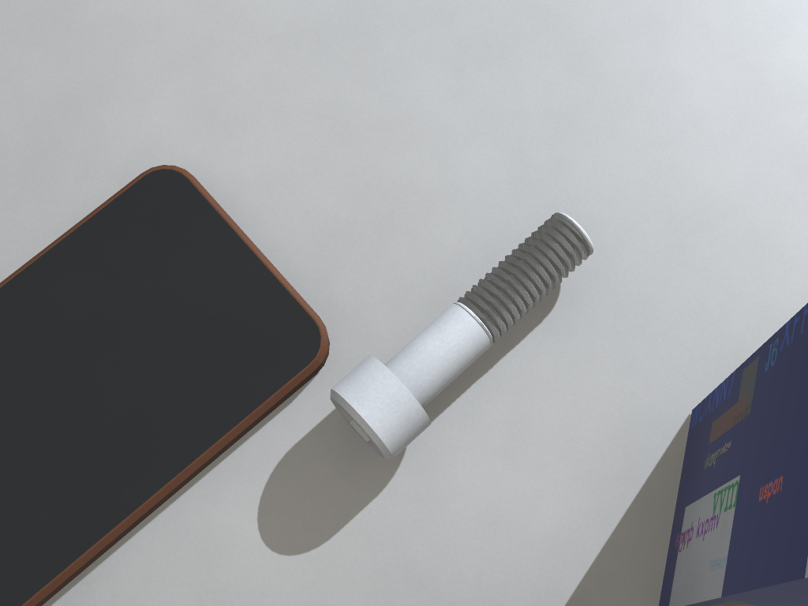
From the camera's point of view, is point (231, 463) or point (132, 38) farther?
point (132, 38)

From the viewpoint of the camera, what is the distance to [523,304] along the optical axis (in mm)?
327

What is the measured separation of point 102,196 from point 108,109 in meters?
0.028

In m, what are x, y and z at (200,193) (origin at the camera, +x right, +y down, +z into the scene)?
(-0.058, -0.031, 0.346)

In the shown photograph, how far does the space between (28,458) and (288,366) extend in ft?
0.241

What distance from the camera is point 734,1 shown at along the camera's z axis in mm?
372

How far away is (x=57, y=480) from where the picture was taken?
0.323 m

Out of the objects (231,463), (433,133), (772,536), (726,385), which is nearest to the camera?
(772,536)

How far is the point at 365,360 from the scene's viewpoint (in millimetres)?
322

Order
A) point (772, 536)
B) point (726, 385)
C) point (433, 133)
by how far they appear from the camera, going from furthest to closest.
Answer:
point (433, 133)
point (726, 385)
point (772, 536)

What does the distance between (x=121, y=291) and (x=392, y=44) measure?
0.111 metres

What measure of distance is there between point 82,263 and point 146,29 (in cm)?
7.9

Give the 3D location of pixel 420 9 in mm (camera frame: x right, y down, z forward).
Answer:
(5, -90, 372)

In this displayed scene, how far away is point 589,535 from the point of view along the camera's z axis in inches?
12.82

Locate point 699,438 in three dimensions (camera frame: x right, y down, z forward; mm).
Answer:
(77, 35, 315)

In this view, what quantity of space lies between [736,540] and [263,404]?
13.4 centimetres

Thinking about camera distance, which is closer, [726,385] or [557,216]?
[726,385]

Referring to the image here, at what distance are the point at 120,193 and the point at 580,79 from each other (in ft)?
0.459

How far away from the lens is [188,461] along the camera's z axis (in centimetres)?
32.4

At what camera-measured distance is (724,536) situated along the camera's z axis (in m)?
0.262

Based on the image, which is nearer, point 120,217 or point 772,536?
point 772,536

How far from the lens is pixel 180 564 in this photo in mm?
324

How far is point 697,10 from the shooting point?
1.217ft
